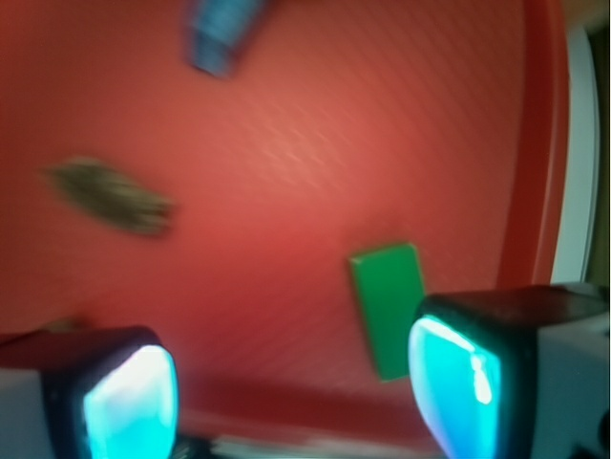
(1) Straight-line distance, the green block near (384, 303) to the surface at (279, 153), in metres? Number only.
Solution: 0.094
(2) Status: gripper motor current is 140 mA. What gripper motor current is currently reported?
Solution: The reported gripper motor current is 140 mA.
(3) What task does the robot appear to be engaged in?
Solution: The gripper appears to be positioned to pick up a small object from the surface below it.
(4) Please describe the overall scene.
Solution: The view looks down into a red tray that holds a green rectangular block, a blurry brownish object and a blue item near the top. Two dark gripper fingers with bright cyan inner surfaces enter from the lower corners. Much of the image is blurred.
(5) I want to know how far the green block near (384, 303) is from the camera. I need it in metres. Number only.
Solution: 0.157
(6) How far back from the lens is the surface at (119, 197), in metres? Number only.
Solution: 0.159
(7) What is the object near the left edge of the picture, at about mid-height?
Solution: A blurry, brownish elongated object.
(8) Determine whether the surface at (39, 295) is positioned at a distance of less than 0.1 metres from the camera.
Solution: Nope.
